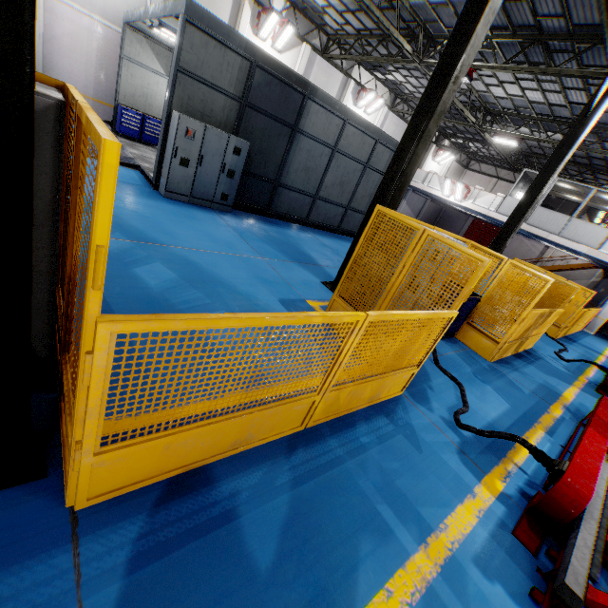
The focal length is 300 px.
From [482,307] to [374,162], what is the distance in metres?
8.60

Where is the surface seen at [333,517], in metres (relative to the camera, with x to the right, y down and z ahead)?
(0.25, 1.80, 2.57)

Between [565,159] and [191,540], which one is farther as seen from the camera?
[565,159]

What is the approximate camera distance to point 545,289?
6.50m

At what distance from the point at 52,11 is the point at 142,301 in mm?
16153

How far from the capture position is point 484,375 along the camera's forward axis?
643 cm

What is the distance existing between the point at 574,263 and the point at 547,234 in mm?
12190

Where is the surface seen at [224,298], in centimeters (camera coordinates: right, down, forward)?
(-131, -9, 504)

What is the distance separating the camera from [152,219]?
6.83 metres

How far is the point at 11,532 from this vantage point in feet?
5.80

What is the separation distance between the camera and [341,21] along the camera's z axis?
1611 cm

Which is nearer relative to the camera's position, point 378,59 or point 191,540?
point 191,540

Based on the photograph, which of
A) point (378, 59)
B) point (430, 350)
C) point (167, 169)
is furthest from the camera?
point (378, 59)

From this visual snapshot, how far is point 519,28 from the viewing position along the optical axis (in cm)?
1084

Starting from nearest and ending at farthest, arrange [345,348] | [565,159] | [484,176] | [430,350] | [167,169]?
[345,348] → [430,350] → [167,169] → [565,159] → [484,176]

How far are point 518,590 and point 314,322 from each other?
9.70 feet

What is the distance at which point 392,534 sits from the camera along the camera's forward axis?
2.64 meters

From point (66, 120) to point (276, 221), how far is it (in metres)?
9.41

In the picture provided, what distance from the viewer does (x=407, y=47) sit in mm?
13273

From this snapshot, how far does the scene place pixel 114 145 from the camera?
1076 mm

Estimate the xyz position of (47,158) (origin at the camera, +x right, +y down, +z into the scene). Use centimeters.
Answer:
(-160, -91, 189)

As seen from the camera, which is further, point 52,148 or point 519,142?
point 519,142

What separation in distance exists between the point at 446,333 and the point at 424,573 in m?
5.65
